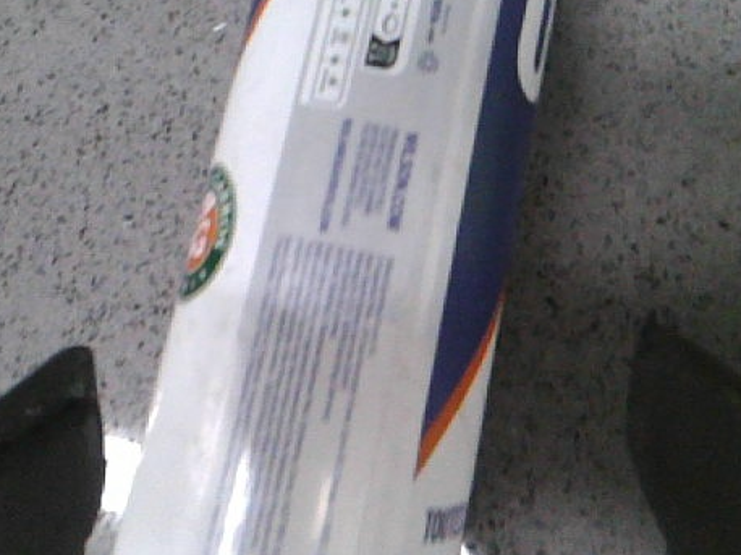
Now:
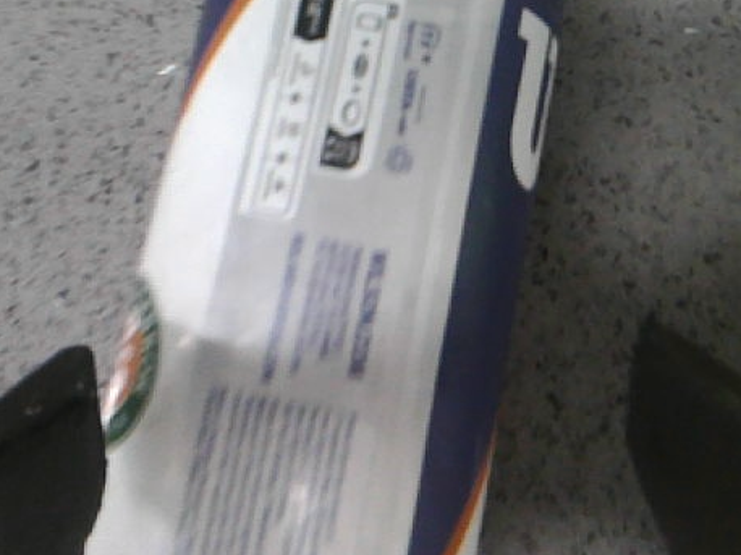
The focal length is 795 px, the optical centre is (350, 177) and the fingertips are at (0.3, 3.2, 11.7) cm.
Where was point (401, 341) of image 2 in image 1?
[429, 203]
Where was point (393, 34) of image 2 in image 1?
out of view
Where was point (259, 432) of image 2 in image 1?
[317, 269]
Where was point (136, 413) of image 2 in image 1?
[214, 266]
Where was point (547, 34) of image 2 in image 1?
out of view
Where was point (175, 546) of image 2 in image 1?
[250, 359]
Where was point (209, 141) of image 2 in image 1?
[275, 51]
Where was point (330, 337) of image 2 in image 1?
[373, 198]
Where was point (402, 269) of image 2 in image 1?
[429, 148]
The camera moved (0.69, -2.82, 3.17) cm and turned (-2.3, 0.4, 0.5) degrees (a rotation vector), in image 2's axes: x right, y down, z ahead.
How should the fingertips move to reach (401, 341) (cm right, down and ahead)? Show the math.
In image 1: (429, 203)
Lens distortion: small
Without the rotation = (429, 203) rotated by (2.3, -0.4, -0.5) degrees = (423, 170)
Parallax in y = 170 − 341 = -171 px
Pixels from centre = 170 − 177 = -7 px
Depth = (focal length × move down − pixels from centre × move ahead) ÷ parallax = (795 × (-2.82) − (-7) × 3.17) ÷ (-171) = (-2241.9 − (-22.19)) ÷ (-171) = -2219.71 ÷ (-171) = 13.0 cm
Right of the camera = (x − centre x) × depth ÷ focal length = (401 − 350) × 13.0 ÷ 795 = 0.8 cm
Down from the camera = (y − centre y) × depth ÷ focal length = (341 − 177) × 13.0 ÷ 795 = 2.7 cm
From the fingertips = (right, down, depth) − fingertips = (0.8, 2.7, 13.0) − (0.3, 3.2, 11.7) = (0.5, -0.5, 1.3) cm
Is that point where the fingertips would close? maybe
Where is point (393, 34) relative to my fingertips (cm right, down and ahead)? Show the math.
In image 1: out of view, so can't triangulate
Estimated depth ≈ 13.6 cm
Right of the camera = (x − centre x) × depth ÷ focal length = (393 − 350) × 13.6 ÷ 795 = 0.7 cm
Down from the camera = (y − centre y) × depth ÷ focal length = (34 − 177) × 13.6 ÷ 795 = -2.4 cm
From the fingertips = (right, down, depth) − fingertips = (0.7, -2.4, 13.6) − (0.3, 3.2, 11.7) = (0.4, -5.6, 1.9) cm
Is that point where the fingertips would close? no
